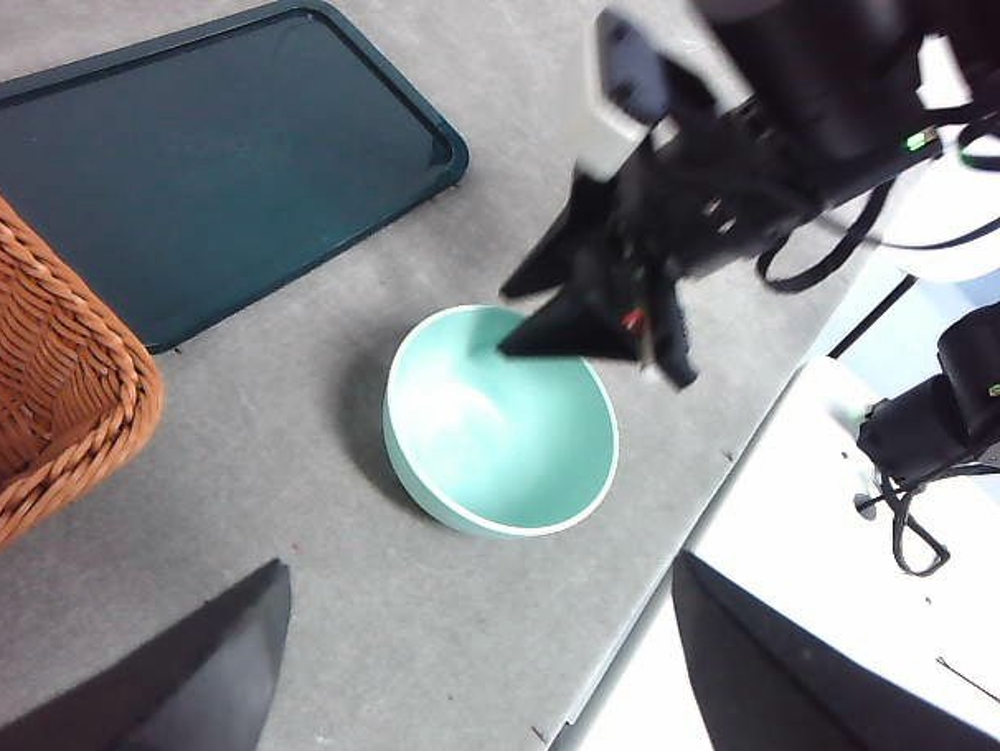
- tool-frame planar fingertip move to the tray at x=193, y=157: left: 15.9cm / up: 5.0cm
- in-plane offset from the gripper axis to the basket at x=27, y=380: left: 18.7cm / down: 3.0cm
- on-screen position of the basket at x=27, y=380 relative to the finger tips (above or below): above
